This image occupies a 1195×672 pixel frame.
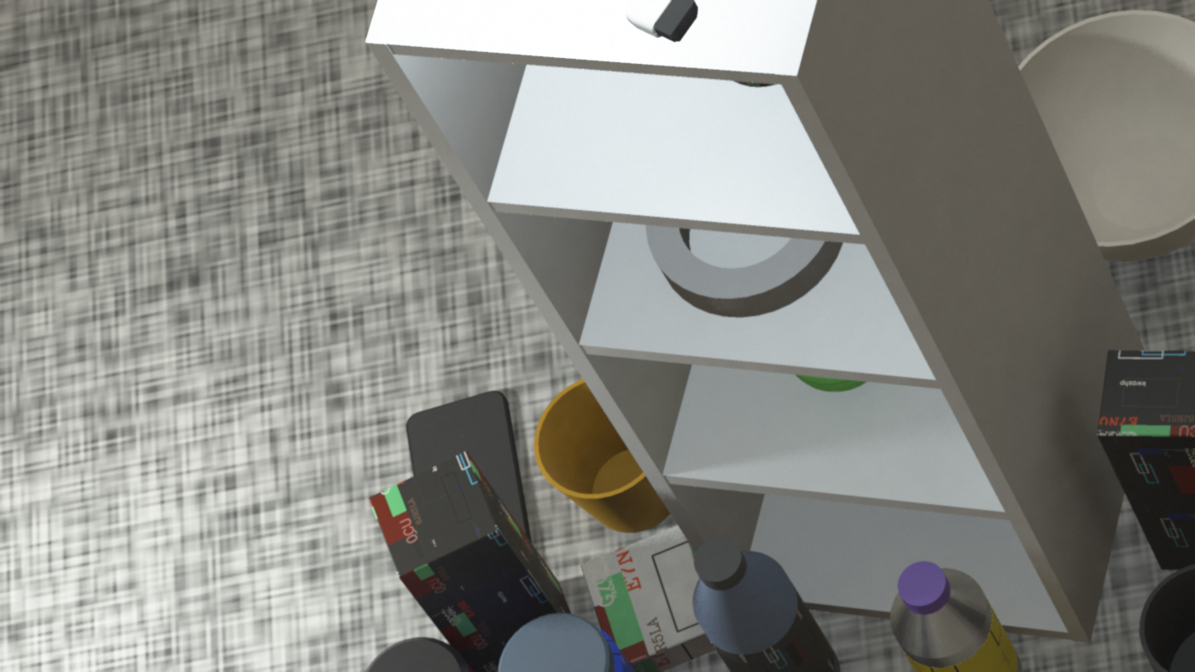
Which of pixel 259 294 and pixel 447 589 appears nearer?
pixel 447 589

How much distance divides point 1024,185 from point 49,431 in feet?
2.718

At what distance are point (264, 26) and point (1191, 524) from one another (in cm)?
83.2

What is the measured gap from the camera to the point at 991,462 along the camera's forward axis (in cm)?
316.5

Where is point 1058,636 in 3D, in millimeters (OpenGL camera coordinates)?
(289, -189, -3386)

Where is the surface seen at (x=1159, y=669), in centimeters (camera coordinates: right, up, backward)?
(34.1, -20.3, -326.8)

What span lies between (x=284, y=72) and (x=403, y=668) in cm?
55.3

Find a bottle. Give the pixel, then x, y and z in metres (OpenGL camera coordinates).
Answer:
(756, 613), at (0.097, -0.170, -3.301)

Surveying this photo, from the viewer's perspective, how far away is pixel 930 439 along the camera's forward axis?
3.265 m

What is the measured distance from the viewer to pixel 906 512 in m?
3.448

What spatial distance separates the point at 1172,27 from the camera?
3.493 m

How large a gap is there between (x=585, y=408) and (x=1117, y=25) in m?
0.427

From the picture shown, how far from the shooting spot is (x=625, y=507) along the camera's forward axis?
3464 millimetres

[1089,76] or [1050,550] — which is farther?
[1089,76]

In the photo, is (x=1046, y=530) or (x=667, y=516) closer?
(x=1046, y=530)

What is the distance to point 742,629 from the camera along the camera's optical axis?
10.845 ft

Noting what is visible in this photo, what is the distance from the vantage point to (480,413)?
3.580 meters

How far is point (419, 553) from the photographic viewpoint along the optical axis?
10.907 feet
